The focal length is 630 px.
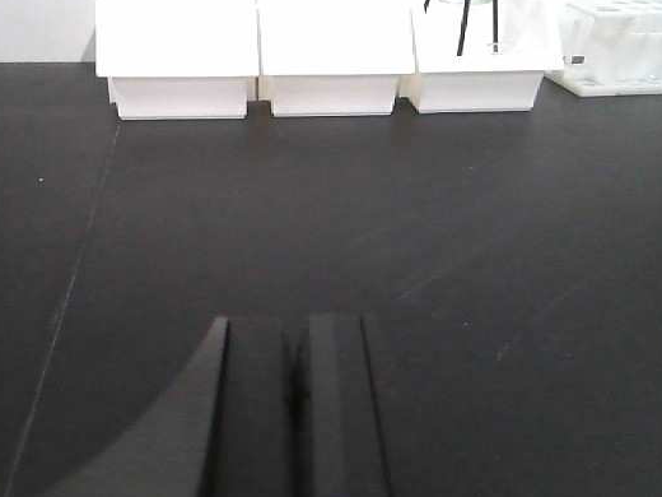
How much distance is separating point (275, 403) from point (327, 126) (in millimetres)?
554

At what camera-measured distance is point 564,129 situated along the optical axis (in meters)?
0.66

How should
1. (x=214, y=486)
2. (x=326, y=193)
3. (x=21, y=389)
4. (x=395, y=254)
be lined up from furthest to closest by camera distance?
(x=326, y=193)
(x=395, y=254)
(x=21, y=389)
(x=214, y=486)

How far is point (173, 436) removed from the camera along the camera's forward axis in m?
0.08

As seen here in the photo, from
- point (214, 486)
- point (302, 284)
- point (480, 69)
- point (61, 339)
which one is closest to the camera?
point (214, 486)

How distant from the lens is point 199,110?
24.35 inches

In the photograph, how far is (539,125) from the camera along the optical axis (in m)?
0.66

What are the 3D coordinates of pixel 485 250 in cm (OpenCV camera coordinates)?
(10.8, 0.1, 45.2)

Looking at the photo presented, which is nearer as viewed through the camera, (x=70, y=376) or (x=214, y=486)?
(x=214, y=486)

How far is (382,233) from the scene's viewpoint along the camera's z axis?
1.518ft

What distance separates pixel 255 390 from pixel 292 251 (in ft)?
1.12

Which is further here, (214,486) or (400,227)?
(400,227)

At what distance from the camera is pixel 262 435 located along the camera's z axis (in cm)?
8.7

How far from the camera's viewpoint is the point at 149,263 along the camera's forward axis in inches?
16.28

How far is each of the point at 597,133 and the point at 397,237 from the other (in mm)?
309

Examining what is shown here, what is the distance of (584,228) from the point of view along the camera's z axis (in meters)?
0.49

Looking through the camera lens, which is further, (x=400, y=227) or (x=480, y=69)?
(x=480, y=69)

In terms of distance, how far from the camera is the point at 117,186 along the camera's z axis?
49.7 centimetres

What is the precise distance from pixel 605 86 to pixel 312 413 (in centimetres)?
76.1

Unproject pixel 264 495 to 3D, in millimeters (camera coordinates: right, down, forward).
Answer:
(-8, 29, 78)

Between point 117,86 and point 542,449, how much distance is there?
0.48m

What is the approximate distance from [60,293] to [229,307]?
0.339 ft

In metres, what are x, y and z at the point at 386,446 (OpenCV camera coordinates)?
(0.007, 0.025, 0.084)
